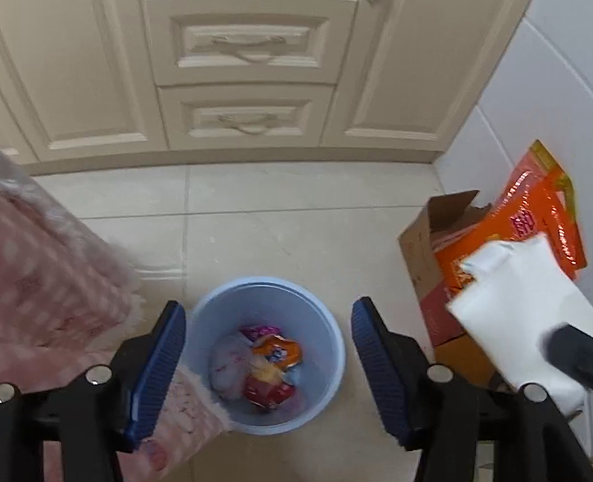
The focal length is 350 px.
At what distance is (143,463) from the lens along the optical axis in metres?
0.17

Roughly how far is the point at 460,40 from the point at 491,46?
9.6 centimetres

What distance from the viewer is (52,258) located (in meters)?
0.20

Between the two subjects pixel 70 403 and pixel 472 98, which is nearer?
pixel 70 403

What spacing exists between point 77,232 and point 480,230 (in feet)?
2.39

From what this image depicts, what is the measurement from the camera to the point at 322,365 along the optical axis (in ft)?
1.92

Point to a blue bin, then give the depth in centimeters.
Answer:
(323, 338), 56.4 centimeters

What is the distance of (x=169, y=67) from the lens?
61.7 cm

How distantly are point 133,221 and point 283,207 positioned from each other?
0.40 metres

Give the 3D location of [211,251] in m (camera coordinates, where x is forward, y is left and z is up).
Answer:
(0.835, 0.207, -0.028)

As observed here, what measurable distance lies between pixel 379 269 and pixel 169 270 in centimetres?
52.8

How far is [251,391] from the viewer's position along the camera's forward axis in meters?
0.66

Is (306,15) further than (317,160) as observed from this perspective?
No

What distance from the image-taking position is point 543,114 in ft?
1.90

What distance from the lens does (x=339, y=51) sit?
0.64 m

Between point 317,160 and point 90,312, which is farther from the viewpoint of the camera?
point 317,160

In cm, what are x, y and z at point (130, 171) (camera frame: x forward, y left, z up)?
(89.9, 47.5, 19.6)

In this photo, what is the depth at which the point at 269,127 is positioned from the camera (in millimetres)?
831
